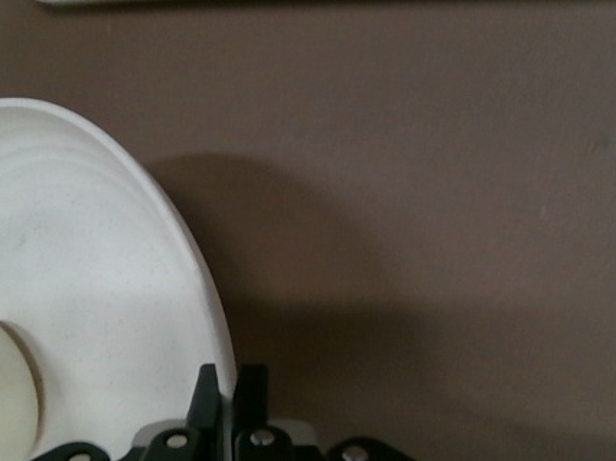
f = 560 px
What's the camera depth reading for the plate at <36, 264>? I need it in centimeters.
20.5

Give the depth of the spot at <13, 167> relative to the camera. I need it in centimeters.
19.7

What's the length of the vector from the spot at <13, 167> to the plate at <36, 264>? I need it in centimeters.
3.7

Which one is closer to the lens, the spot at <232, 290> or the spot at <426, 260>, in this image?
spot at <426, 260>

Check which of the spot at <172, 85> and the spot at <472, 127> is farther from the camera.
spot at <172, 85>

